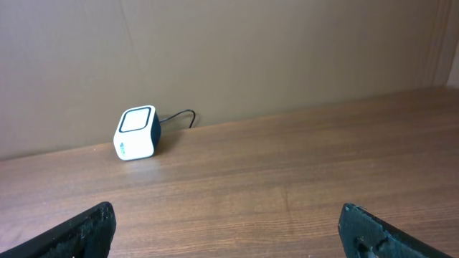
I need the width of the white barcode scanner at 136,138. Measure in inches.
4.1 in.
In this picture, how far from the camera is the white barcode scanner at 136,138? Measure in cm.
52.0 cm.
